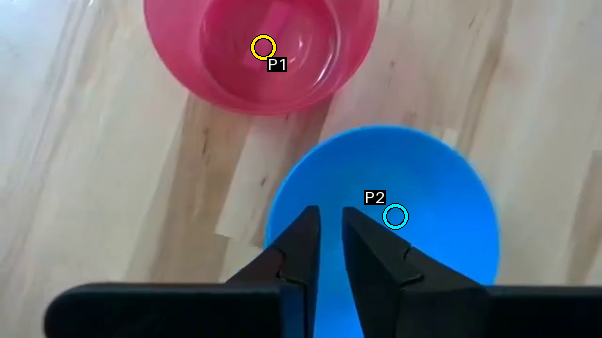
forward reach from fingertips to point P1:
116 millimetres
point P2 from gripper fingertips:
99 millimetres
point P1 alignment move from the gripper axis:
36 millimetres to the left and 64 millimetres up
